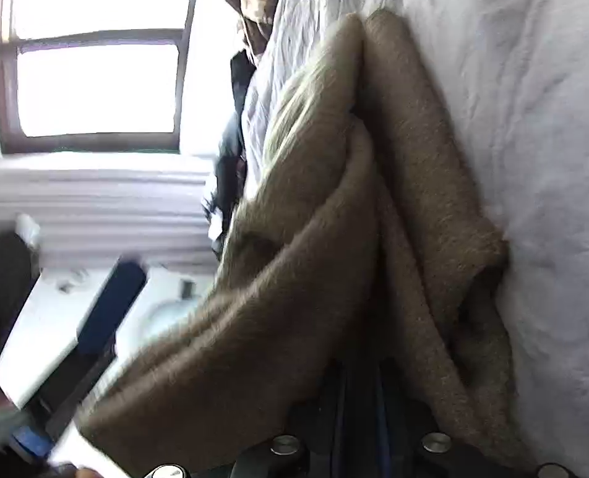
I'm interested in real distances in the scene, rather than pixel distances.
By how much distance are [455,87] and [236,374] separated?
0.324ft

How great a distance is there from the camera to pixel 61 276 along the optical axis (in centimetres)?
231.7

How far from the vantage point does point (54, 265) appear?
7.617 feet

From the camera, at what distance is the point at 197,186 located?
6.832 ft

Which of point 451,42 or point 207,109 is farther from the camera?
point 207,109

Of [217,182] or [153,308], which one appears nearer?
[217,182]

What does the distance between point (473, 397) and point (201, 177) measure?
82.15 inches

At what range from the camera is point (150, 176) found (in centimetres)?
199.3

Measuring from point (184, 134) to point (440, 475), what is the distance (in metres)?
2.126

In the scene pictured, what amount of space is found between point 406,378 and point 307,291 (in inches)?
1.41

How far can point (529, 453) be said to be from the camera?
0.065 m

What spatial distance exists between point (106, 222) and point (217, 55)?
3.879 ft

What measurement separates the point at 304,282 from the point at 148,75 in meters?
2.133

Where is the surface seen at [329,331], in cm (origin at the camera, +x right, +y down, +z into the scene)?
(0.9, 2.6, 10.3)

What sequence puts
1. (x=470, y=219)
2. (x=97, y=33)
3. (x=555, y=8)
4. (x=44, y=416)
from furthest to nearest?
(x=97, y=33) > (x=44, y=416) > (x=470, y=219) > (x=555, y=8)

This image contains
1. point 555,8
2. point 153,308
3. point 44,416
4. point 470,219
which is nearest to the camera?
point 555,8

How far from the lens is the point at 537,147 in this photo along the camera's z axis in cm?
6.0

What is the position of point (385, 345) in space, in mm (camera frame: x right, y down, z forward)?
(26, 31, 105)

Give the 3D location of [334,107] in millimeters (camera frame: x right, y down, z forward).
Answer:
(12, -44, 121)

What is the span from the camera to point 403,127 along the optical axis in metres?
0.113

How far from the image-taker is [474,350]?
0.083 m

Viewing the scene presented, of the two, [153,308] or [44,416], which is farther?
[153,308]

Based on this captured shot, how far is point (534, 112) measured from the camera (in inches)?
2.38
